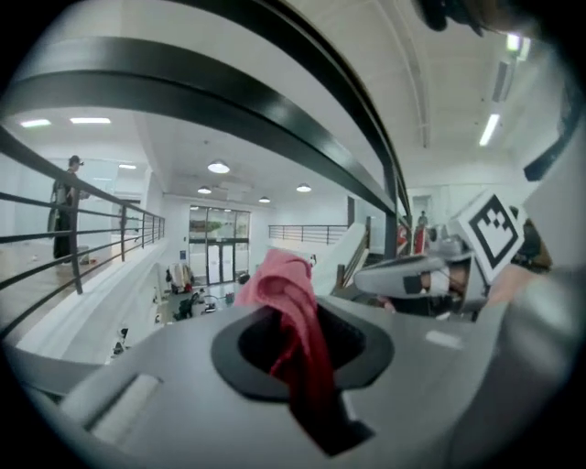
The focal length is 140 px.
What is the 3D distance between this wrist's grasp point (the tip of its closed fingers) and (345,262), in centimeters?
353.9

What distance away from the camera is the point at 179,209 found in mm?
5192

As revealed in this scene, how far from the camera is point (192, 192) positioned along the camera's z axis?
18.222 feet

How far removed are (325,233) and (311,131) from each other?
575.6cm

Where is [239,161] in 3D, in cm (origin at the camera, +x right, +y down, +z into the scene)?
(-172.2, -205.2, 393.1)

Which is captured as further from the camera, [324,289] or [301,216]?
[301,216]

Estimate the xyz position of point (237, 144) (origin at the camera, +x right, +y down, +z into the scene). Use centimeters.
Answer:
(-146.4, -213.9, 310.8)

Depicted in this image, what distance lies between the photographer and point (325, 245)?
5.601 meters

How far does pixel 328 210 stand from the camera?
5.807 metres

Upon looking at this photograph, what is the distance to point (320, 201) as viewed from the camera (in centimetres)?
611.4

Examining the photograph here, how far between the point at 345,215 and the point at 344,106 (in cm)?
542.5

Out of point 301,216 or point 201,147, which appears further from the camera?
point 301,216

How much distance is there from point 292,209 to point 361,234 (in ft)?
13.429

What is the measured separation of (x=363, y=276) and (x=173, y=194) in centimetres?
715.8

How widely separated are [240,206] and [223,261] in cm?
319.2

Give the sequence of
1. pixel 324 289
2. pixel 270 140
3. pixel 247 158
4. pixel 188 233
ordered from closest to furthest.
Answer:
pixel 270 140
pixel 324 289
pixel 247 158
pixel 188 233

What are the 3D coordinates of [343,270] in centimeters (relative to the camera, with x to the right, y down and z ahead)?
(113.9, 100.8, 299.1)

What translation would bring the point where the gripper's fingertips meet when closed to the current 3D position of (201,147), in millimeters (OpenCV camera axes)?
(-2509, -2221, 2906)

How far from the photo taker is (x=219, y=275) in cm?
672.6

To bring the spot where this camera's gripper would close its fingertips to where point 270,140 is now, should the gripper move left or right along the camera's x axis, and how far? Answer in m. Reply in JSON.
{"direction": "left", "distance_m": 0.031}

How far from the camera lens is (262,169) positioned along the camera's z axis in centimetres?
440.4

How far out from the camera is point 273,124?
0.363 feet

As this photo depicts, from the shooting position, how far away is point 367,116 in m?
0.217

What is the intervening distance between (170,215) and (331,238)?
280.65 inches

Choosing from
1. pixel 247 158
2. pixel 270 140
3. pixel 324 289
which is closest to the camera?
pixel 270 140

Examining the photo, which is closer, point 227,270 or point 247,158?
point 247,158

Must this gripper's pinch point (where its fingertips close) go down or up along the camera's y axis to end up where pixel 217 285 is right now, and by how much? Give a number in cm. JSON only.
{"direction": "down", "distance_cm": 308.9}
